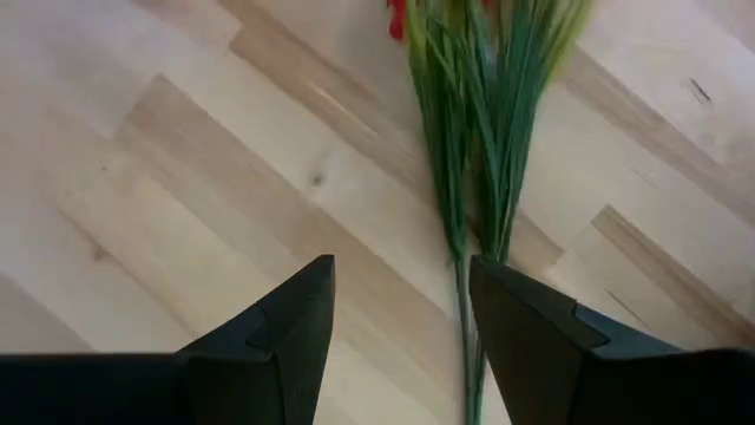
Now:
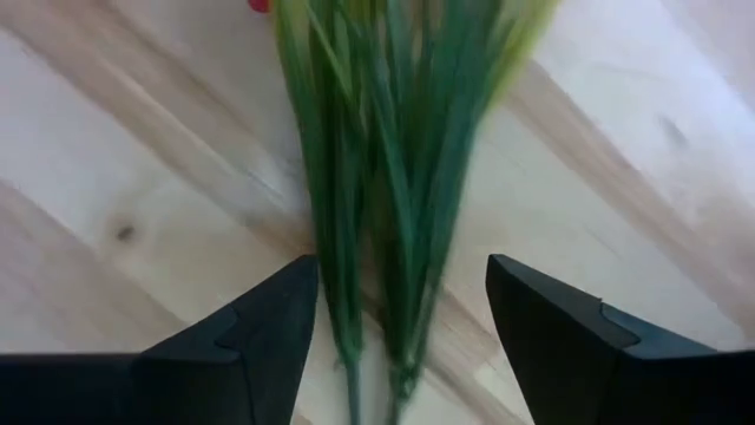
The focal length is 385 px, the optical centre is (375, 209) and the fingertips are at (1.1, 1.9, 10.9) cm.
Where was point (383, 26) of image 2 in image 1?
[473, 38]
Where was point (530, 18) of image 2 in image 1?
[574, 18]
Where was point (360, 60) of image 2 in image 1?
[459, 60]
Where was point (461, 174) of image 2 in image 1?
[529, 130]
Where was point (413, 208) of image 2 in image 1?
[499, 155]
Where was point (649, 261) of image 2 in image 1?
[682, 191]
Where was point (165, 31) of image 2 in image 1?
[337, 55]
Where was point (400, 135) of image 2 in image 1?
[487, 106]
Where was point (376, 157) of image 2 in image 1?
[472, 121]
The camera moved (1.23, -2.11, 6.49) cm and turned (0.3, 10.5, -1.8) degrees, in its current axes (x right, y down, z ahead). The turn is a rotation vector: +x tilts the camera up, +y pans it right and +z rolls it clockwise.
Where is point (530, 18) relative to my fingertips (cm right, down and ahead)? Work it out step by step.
In image 1: (574, 18)
Lens distortion: small, but the point shifts too little to triangulate reliably
Estimated depth ≈ 11.1 cm
Right of the camera = (x - centre x) × depth / focal length = (530 - 375) × 11.1 / 385 = 4.5 cm
Down from the camera = (y - centre y) × depth / focal length = (18 - 209) × 11.1 / 385 = -5.5 cm
Offset = (right, down, depth) - fingertips = (4.5, -5.5, 11.1) - (1.1, 1.9, 10.9) = (3.4, -7.4, 0.2) cm
Between the fingers? no
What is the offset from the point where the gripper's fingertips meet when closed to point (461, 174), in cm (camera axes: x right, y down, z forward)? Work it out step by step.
In image 1: (529, 130)
Lens distortion: small
Without the rotation = (529, 130) rotated by (-0.3, -10.5, 1.8) degrees = (454, 140)
Parallax in y = 140 - 174 = -34 px
Pixels from centre = 140 - 209 = -69 px
Depth = (focal length × move down - pixels from centre × move ahead) / parallax = (385 × (-2.11) - (-69) × 6.49) / (-34) = (-812.35 - (-447.81)) / (-34) = -364.54 / (-34) = 10.7 cm
Right of the camera = (x - centre x) × depth / focal length = (461 - 375) × 10.7 / 385 = 2.4 cm
Down from the camera = (y - centre y) × depth / focal length = (174 - 209) × 10.7 / 385 = -1.0 cm
Offset = (right, down, depth) - fingertips = (2.4, -1.0, 10.7) - (1.1, 1.9, 10.9) = (1.3, -2.9, -0.2) cm
Between the fingers? no
